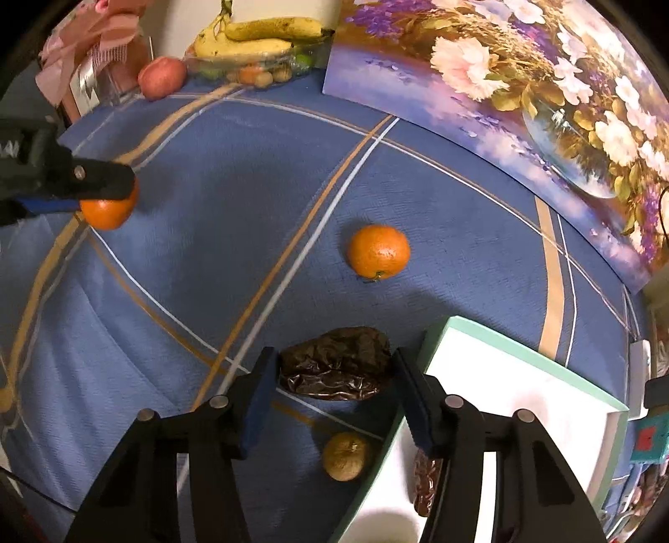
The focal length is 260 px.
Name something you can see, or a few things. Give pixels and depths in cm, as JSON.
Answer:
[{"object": "dark brown wrinkled date", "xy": [334, 366], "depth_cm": 11.3}, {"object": "small brown round fruit", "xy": [346, 456], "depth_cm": 10.2}]

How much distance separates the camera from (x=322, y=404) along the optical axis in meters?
0.128

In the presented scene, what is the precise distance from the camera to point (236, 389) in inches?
3.18

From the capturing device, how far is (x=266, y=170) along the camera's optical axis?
18.4 cm

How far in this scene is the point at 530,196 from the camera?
8.65 inches

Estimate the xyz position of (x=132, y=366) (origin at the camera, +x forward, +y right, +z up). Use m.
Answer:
(0.120, -0.127, -0.051)

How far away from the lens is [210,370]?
0.421 feet

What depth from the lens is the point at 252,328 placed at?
0.140 m

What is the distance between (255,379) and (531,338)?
0.189m

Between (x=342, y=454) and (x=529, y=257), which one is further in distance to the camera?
(x=529, y=257)

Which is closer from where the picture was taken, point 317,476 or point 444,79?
point 317,476

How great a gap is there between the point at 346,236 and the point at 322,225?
0.018 meters

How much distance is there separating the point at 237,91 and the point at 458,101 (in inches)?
10.46

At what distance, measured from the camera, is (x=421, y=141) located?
8.80 inches

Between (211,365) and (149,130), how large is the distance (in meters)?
0.285

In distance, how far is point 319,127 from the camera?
0.213m

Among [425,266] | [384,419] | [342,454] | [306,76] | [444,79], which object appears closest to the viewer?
[342,454]

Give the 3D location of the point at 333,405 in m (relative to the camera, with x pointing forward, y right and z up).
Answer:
(0.129, 0.000, -0.064)
